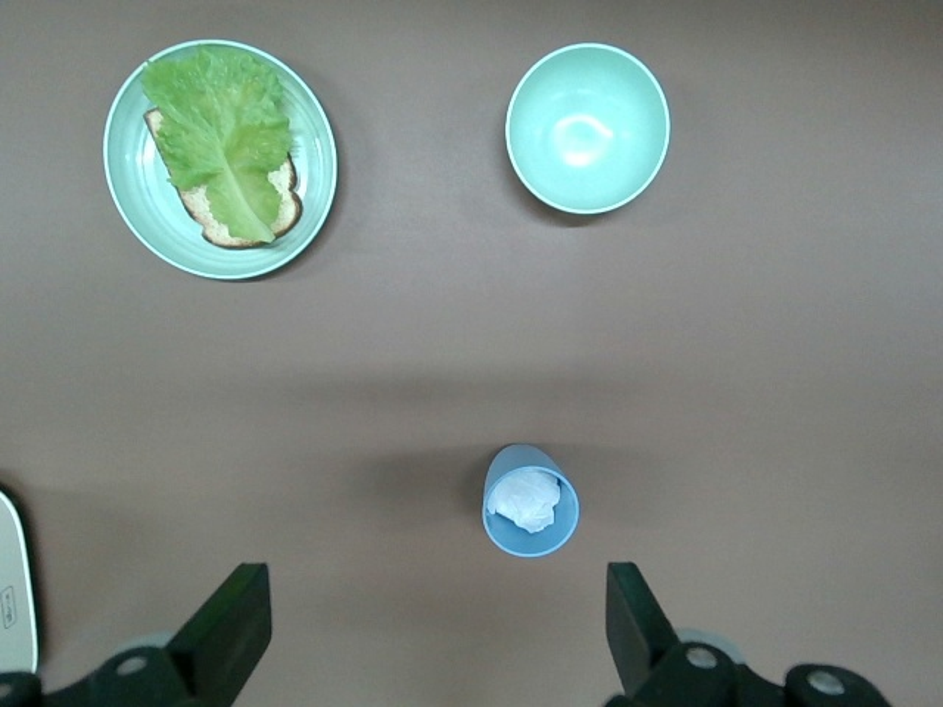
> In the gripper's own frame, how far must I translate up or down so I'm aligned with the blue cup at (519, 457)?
down: 2.2 inches
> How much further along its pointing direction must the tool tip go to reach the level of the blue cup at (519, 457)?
about 13.6 inches
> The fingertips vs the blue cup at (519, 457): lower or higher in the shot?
lower
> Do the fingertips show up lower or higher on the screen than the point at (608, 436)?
lower
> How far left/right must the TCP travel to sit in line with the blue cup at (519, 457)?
right: 1.9 inches
